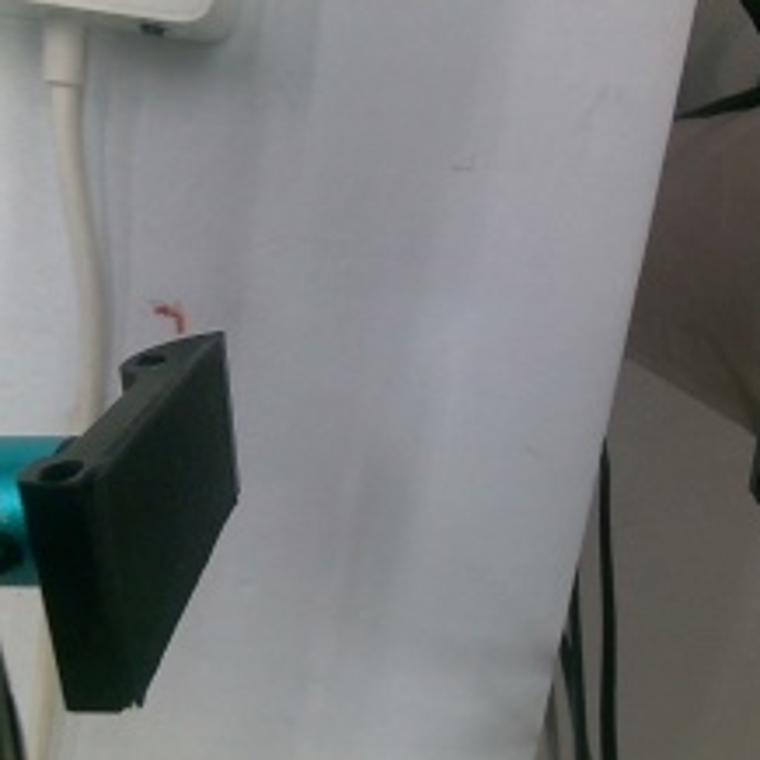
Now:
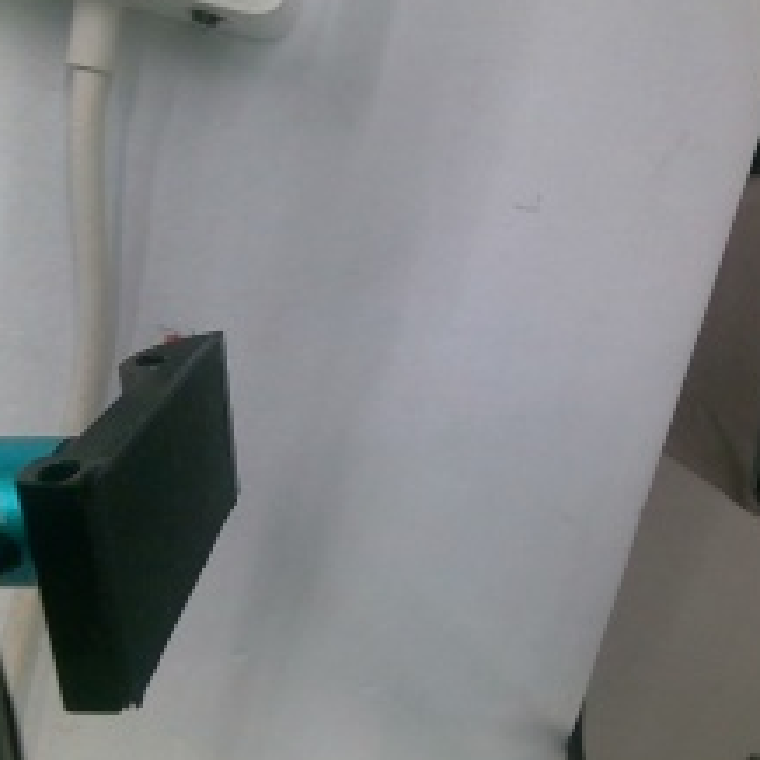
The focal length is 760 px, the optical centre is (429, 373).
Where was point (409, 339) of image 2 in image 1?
[368, 297]
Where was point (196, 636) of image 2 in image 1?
[209, 570]
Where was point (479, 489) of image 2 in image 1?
[446, 429]
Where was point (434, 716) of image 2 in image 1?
[426, 637]
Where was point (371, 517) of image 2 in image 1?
[351, 459]
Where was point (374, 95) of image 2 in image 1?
[314, 80]
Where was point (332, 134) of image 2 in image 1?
[280, 118]
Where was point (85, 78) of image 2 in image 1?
[60, 92]
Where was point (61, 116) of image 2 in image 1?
[48, 126]
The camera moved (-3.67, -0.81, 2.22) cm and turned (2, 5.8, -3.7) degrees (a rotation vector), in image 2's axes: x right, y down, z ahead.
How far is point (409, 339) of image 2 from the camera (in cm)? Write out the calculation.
Match in image 1: (368, 297)
Lens distortion: small
With the camera's turn undone = (368, 297) rotated by (-2, -5.8, 3.7) degrees = (294, 317)
Shift in x = 294 - 409 = -115 px
Pixels from centre = 294 - 429 = -135 px
Depth = (focal length × move right - pixels from centre × move ahead) / shift = (760 × (-3.67) - (-135) × 2.22) / (-115) = (-2789.2 - (-299.7)) / (-115) = -2489.5 / (-115) = 21.6 cm
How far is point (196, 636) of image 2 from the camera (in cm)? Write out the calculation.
Match in image 1: (209, 570)
Lens distortion: small
With the camera's turn undone = (209, 570) rotated by (-2, -5.8, 3.7) degrees = (106, 588)
Shift in x = 106 - 196 = -90 px
Pixels from centre = 106 - 429 = -323 px
Depth = (focal length × move right - pixels from centre × move ahead) / shift = (760 × (-3.67) - (-323) × 2.22) / (-90) = (-2789.2 - (-717.06)) / (-90) = -2072.14 / (-90) = 23.0 cm
